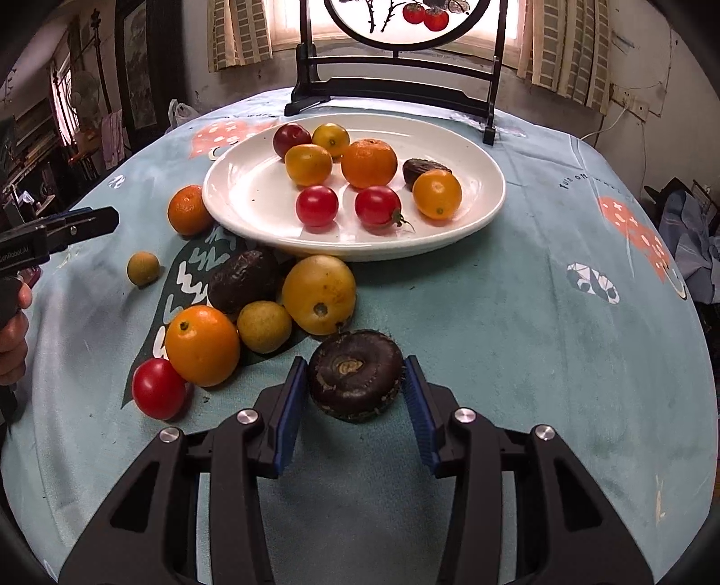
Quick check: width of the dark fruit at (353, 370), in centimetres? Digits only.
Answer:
3.9
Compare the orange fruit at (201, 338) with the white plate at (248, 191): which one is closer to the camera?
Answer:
orange fruit
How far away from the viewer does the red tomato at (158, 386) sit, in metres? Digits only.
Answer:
0.097
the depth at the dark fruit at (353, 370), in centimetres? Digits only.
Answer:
10.9
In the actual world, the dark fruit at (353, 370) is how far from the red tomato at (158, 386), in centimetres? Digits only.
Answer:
9.0
